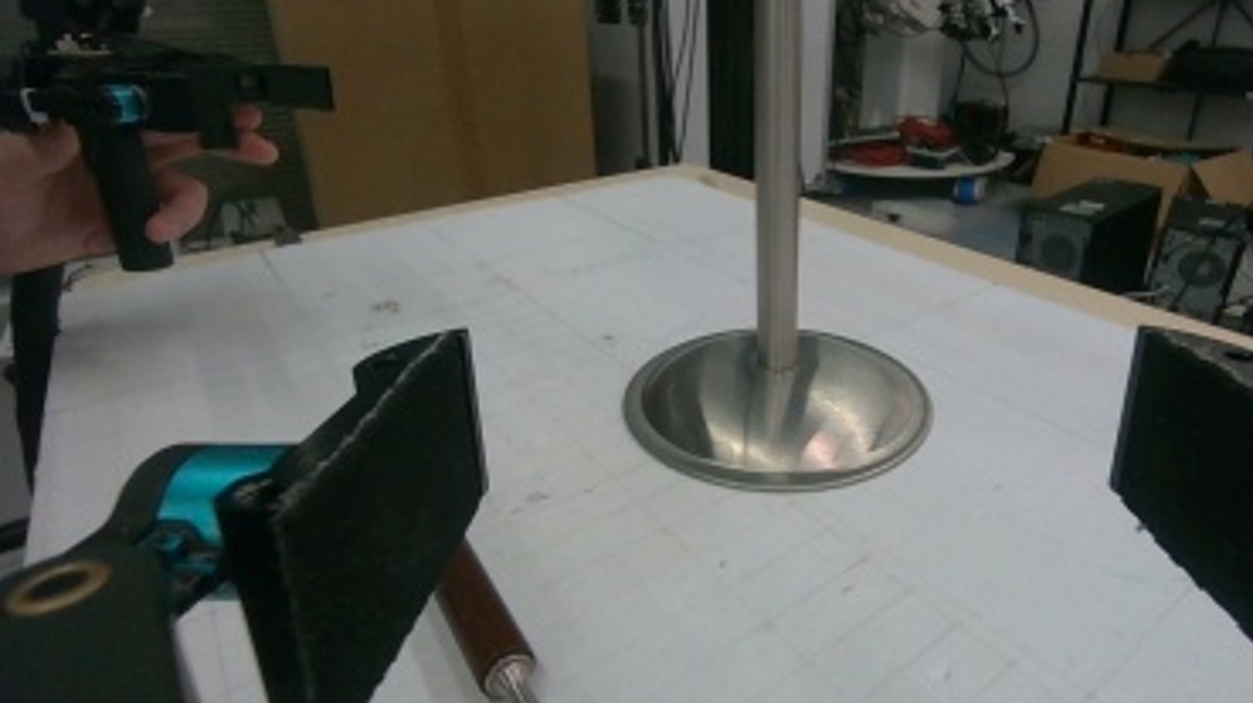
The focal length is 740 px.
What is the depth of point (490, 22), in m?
1.905
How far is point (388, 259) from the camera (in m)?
0.554
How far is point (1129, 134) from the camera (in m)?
2.757
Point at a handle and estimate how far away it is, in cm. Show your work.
Position in the image: (477, 619)
Opposite edges: (467, 664), (524, 635)
Size in the image = √((524 - 467)² + (664 - 635)²) = 64 px
Actual size ≈ 1.8 cm
Depth = focal length × actual size / size in the image = 740 × 1.8 / 64 = 20.8 cm
